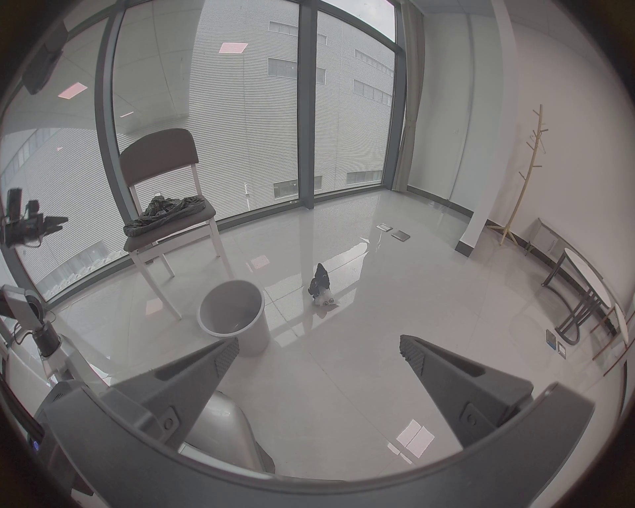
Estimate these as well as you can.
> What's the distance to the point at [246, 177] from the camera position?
131 cm
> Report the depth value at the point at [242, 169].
125 cm
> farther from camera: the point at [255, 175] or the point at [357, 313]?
the point at [255, 175]
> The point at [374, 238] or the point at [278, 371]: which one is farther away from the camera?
the point at [374, 238]
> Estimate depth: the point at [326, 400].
47 cm
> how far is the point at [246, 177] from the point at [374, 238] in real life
116 cm
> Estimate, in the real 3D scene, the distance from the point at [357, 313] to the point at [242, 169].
135 cm
